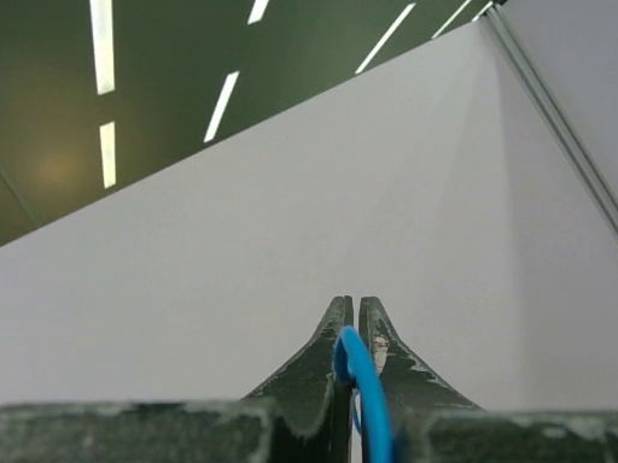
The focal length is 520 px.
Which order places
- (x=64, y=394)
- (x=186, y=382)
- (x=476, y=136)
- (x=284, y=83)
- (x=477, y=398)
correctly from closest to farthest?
1. (x=64, y=394)
2. (x=186, y=382)
3. (x=477, y=398)
4. (x=476, y=136)
5. (x=284, y=83)

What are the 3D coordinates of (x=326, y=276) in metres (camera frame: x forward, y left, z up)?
(0.739, -0.027, -0.064)

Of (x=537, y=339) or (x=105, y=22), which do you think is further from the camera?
(x=105, y=22)

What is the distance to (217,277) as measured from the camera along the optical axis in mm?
691

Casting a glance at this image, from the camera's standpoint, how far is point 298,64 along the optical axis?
9.301ft

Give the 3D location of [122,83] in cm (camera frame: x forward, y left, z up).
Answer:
(220.5, 74.5, 59.7)

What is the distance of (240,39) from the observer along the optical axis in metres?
2.39

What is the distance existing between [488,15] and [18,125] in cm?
181.4

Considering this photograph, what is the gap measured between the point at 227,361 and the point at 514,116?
25.95 inches

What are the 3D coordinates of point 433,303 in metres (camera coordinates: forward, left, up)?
(0.783, -0.192, -0.110)

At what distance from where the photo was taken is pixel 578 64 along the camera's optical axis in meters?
0.86

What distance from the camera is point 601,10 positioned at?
79.0 cm

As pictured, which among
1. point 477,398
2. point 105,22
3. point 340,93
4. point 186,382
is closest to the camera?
point 186,382

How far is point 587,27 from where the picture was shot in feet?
2.69

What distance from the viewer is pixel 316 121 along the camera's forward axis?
795 mm

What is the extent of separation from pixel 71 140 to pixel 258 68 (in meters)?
0.93

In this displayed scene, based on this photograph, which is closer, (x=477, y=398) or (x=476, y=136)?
(x=477, y=398)

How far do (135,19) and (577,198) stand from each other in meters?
1.66

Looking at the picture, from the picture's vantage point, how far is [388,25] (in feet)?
9.93

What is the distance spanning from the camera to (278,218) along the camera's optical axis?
738 millimetres

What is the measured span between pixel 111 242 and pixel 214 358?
0.19 m

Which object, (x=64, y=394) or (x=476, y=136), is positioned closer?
(x=64, y=394)

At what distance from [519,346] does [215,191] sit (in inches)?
20.89
